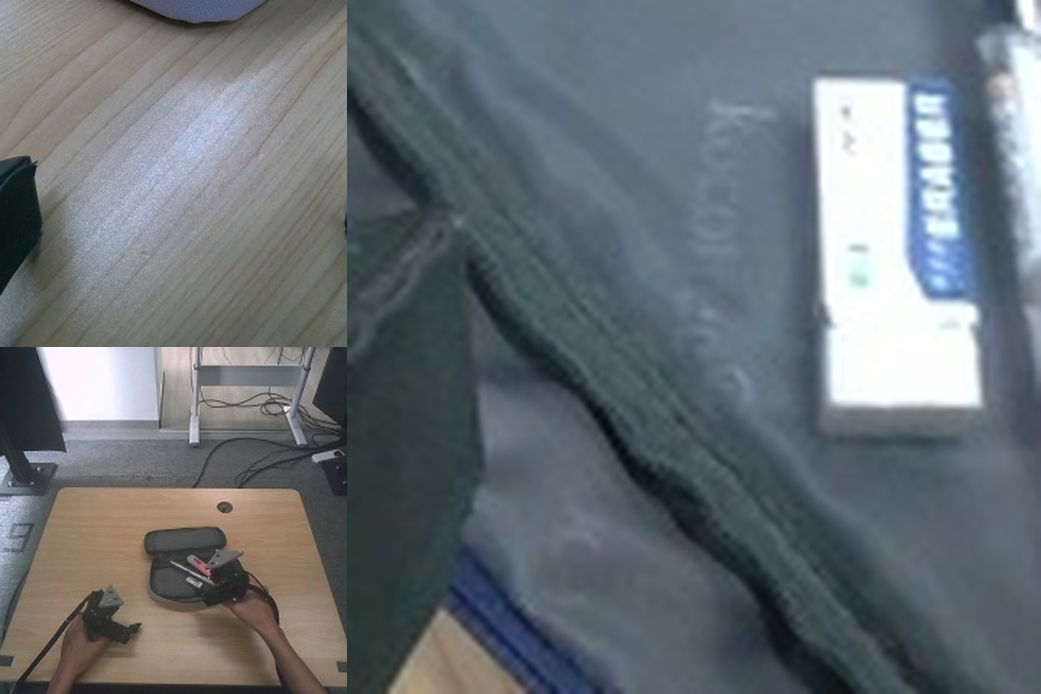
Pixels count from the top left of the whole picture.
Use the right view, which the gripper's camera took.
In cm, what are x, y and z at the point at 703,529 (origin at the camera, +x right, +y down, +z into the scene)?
(0.2, 1.9, 14.4)

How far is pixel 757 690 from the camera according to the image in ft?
0.460

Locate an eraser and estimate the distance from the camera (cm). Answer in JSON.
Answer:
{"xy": [894, 260], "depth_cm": 15.4}

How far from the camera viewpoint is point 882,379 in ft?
0.485

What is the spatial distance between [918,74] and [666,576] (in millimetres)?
74

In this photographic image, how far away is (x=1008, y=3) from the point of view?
15.9 centimetres

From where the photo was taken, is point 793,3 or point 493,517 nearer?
point 493,517

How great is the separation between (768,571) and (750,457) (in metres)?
0.014

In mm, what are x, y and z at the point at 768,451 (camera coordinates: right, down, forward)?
(9, 12, 151)

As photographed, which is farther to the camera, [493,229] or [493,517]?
[493,229]

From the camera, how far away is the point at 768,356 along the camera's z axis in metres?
0.155

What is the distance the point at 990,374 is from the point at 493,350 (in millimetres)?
58

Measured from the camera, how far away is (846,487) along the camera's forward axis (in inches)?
5.92

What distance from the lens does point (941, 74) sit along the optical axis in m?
0.170

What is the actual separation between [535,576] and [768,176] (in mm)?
59

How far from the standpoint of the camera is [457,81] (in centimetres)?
16.6

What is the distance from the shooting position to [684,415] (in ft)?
0.495
